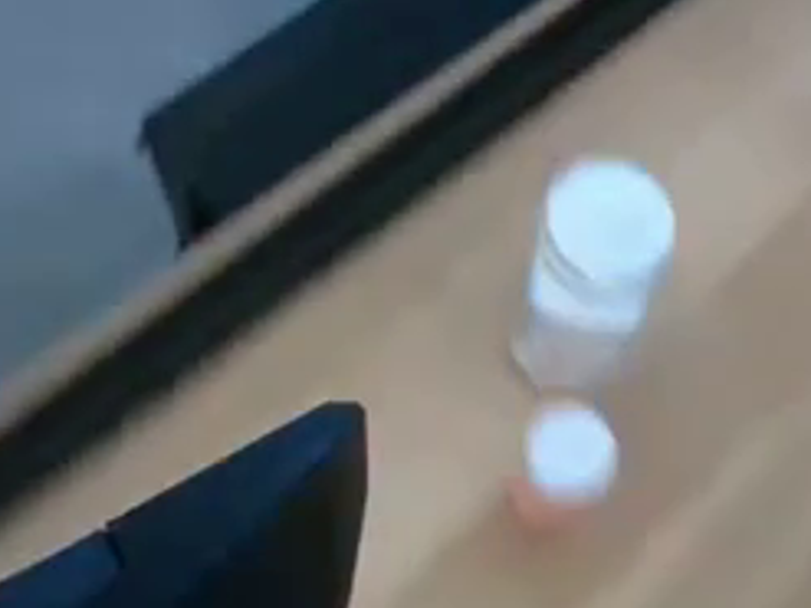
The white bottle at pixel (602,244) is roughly 3.7 centimetres across.
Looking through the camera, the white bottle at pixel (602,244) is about 31.0 centimetres away.
